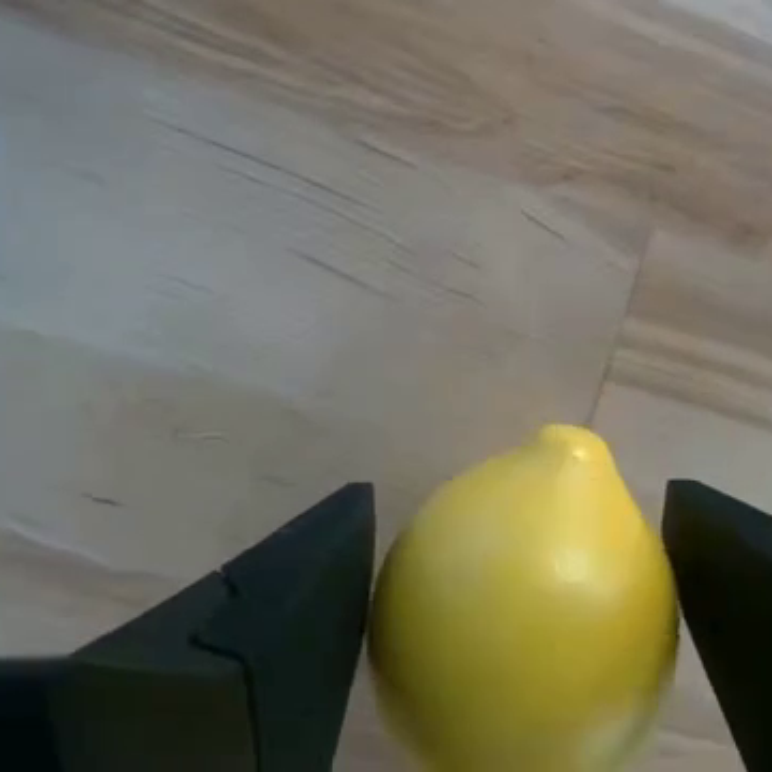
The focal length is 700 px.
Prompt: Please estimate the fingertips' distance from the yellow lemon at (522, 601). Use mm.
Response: 26 mm from the fingertips.

